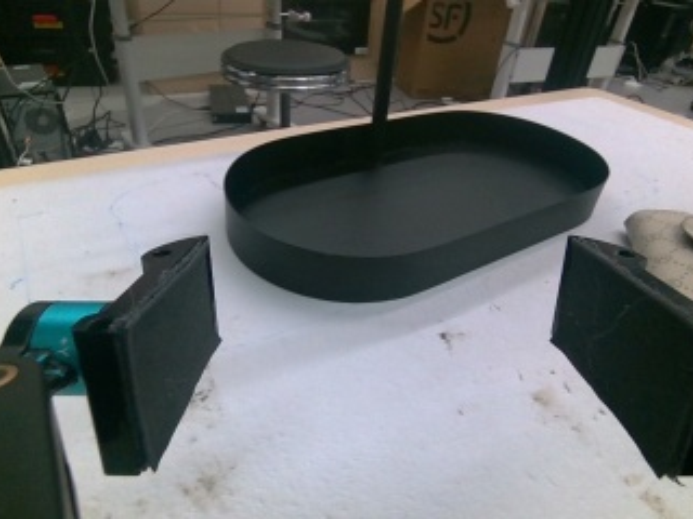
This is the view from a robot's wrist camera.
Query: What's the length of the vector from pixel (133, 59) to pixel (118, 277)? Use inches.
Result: 65.1
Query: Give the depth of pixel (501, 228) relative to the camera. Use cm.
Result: 27.7
